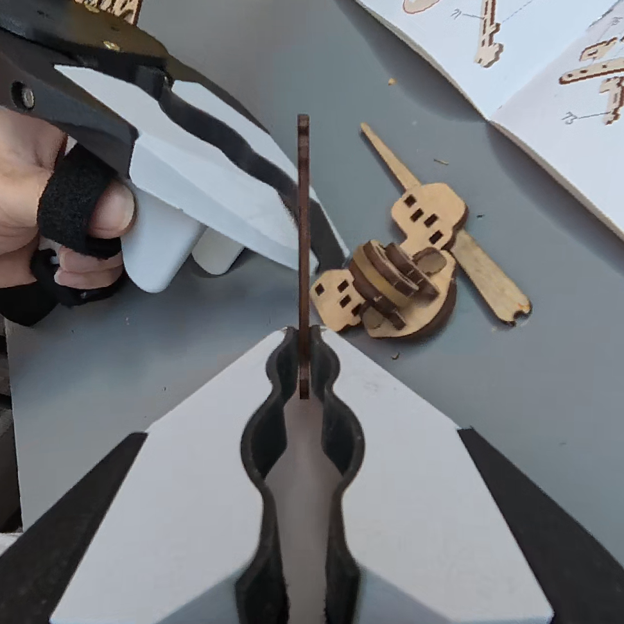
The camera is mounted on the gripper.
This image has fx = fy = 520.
Measure the flat notched wooden strip located at (x=303, y=227) to the assembly located at (x=388, y=280), straight line. [cm] Number only.

2.9

Compute the depth of the assembly located at (x=388, y=280) in camera coordinates. [cm] Number only.

14.2

What depth would a depth sensor at the camera report for the flat notched wooden strip located at (x=303, y=227) (cm)? Number only.

15.0

Which of these two is further from the camera: the spot at pixel (x=113, y=561), the spot at pixel (x=550, y=476)?

spot at pixel (x=550, y=476)

which of the spot at pixel (x=509, y=589) and the spot at pixel (x=422, y=230) does the camera see from farther away

spot at pixel (x=422, y=230)

Compare the spot at pixel (x=418, y=228) with the spot at pixel (x=616, y=255): which one is closer to the camera?

spot at pixel (x=616, y=255)

How far into the scene is the spot at pixel (x=268, y=386), counting from the camera (cm)? Number only.

10.7

Distance between the spot at pixel (x=550, y=476) and the spot at pixel (x=418, y=228) please
[cm] Number only.

8.1

